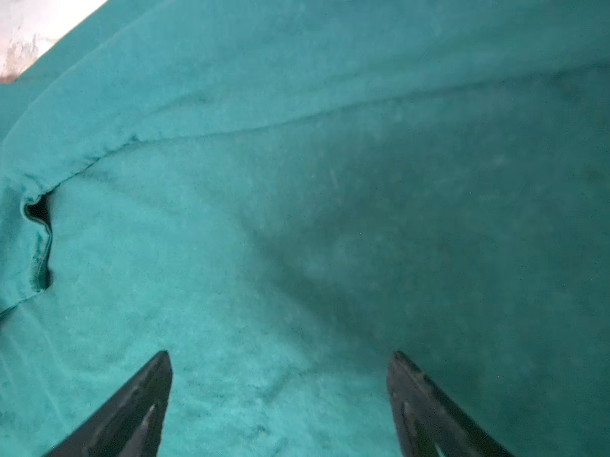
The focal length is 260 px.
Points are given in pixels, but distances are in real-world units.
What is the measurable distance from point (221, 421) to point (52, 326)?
0.179 metres

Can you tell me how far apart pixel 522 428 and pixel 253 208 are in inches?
5.09

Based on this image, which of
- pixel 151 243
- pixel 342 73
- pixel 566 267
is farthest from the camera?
pixel 151 243

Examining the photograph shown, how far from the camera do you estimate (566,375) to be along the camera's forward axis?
92 millimetres

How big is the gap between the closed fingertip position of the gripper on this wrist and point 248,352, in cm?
4.4

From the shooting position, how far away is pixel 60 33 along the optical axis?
0.644 feet

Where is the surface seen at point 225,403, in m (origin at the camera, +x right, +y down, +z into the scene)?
(-0.044, 0.090, 0.137)

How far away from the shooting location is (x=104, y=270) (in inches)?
6.77

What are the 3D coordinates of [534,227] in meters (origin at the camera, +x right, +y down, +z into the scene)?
(0.076, -0.001, 0.095)

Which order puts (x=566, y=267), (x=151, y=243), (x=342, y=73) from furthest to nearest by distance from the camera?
(x=151, y=243), (x=342, y=73), (x=566, y=267)

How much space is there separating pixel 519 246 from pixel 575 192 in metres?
0.022

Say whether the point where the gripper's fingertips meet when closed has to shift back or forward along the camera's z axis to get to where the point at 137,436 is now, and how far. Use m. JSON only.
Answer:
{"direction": "back", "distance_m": 0.020}

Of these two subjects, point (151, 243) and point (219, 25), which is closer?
point (219, 25)

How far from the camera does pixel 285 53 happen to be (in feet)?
0.398

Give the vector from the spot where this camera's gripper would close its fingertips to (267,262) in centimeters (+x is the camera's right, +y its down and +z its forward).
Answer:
(-0.9, -3.3, 3.4)

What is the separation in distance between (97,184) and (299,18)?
0.169 metres

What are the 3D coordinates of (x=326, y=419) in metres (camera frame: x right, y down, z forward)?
(0.009, 0.081, 0.119)

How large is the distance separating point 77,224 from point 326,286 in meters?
0.198

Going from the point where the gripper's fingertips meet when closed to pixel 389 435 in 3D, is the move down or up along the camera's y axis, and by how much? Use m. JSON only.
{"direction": "down", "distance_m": 0.030}

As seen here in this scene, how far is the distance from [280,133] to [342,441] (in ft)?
0.442

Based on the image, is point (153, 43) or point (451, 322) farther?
point (153, 43)

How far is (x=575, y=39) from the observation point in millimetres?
91

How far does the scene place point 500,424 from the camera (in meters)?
0.098

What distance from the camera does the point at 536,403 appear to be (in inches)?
3.74

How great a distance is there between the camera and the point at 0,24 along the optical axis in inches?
9.37

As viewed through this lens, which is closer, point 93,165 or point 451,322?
point 451,322

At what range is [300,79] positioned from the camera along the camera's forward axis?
12.0 cm
